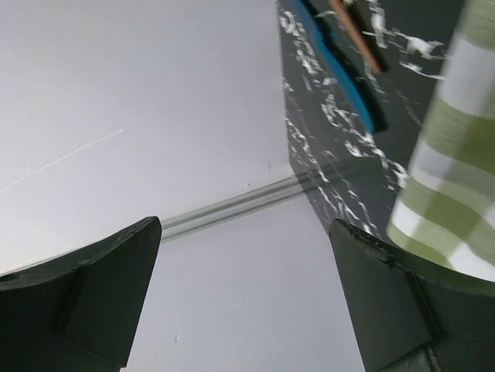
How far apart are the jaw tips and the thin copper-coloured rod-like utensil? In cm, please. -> 15.1 cm
